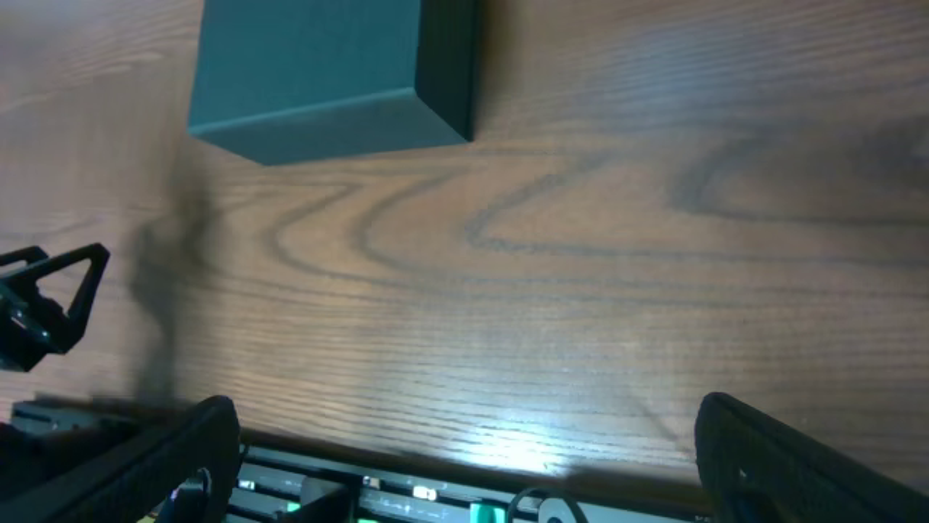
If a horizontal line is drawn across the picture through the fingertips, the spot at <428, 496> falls below it.
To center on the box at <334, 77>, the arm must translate left.
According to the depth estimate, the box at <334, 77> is 29.2cm from the camera.
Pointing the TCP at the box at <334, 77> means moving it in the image up.
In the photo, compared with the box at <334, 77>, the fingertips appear lower.
